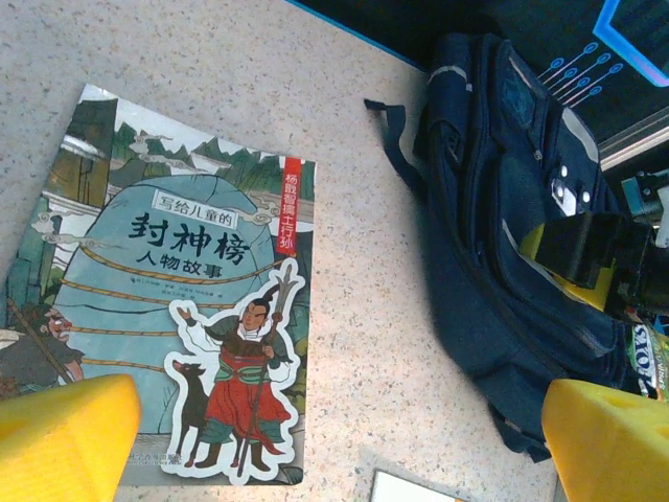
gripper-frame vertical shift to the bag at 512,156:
Down: 3.3 cm.
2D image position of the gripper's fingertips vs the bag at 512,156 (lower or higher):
Lower.
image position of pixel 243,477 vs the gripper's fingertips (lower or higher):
Lower.
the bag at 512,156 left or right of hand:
Right.
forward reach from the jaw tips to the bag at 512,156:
36.3 cm.
